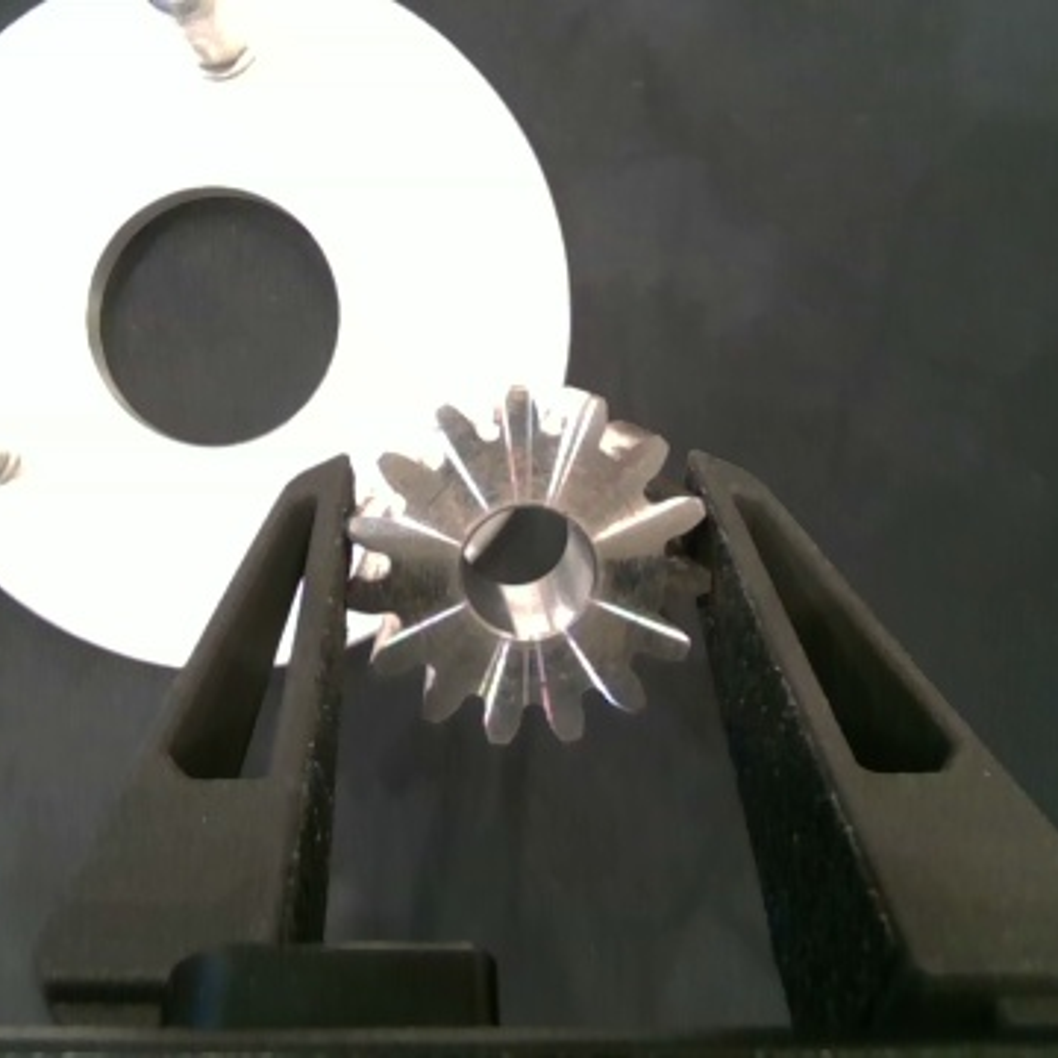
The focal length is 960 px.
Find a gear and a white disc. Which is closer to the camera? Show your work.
Gear: at (527, 636), depth ≈ 11.0 cm
White disc: at (83, 130), depth ≈ 18.8 cm
Depths: 11.0 < 18.8
Closer to the camera: gear
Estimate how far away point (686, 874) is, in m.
0.20
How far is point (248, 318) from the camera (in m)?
0.19
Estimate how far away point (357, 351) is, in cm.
18.7
